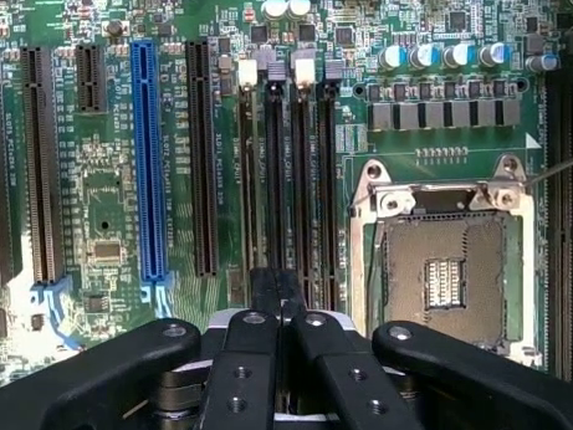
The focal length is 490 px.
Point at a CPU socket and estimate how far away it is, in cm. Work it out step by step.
Pixel: (444, 272)
Edge pixels: (349, 266), (535, 259)
Span in the image = sqrt((535 - 349)^2 + (266 - 259)^2) = 186 px
Real span: about 7.9 cm
Depth = focal length * real span / span in the image = 490 * 7.9 / 186 = 20.8 cm
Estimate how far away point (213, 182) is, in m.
0.192
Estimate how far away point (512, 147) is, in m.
0.199
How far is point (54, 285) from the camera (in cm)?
18.7
